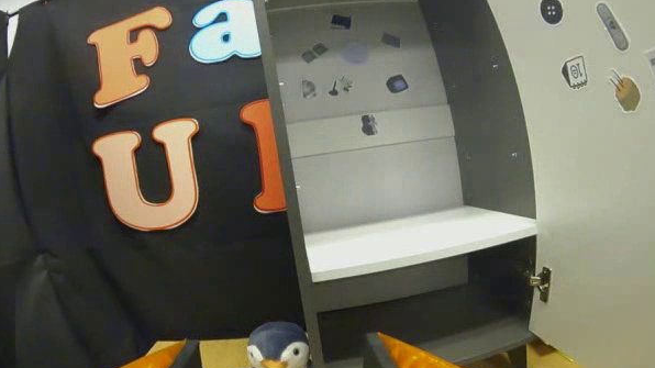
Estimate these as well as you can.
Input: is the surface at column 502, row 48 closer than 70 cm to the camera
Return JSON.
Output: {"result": true}
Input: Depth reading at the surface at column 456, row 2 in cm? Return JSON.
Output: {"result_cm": 56.5}
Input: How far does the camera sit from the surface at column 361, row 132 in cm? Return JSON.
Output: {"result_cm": 72.0}
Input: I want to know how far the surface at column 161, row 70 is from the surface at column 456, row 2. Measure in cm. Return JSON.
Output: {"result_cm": 77.5}
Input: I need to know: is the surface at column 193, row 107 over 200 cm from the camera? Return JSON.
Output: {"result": false}
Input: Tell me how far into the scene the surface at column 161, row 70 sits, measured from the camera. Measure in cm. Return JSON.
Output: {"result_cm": 86.8}
